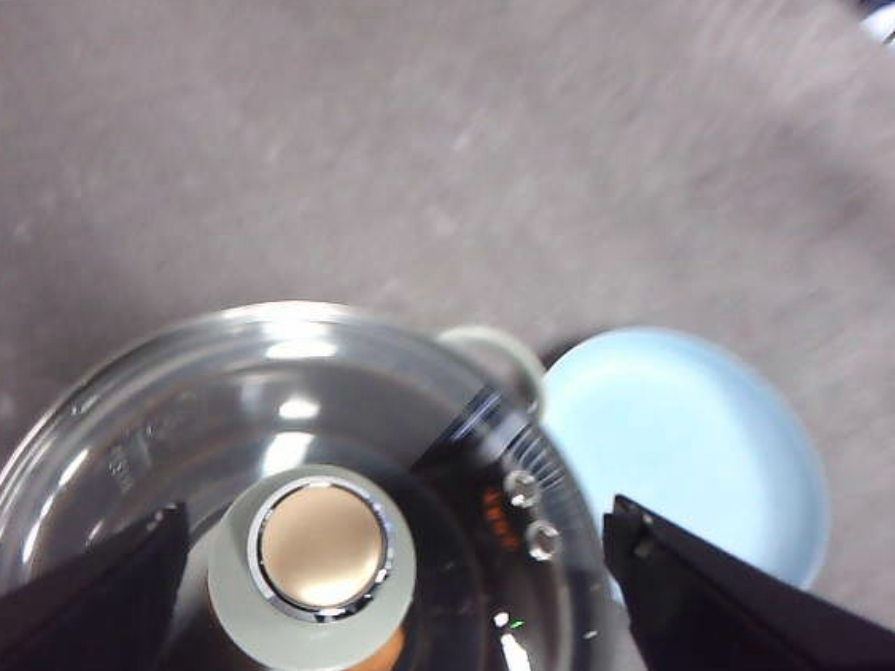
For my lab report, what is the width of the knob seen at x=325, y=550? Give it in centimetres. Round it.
4 centimetres
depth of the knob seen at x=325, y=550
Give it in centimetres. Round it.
23 centimetres
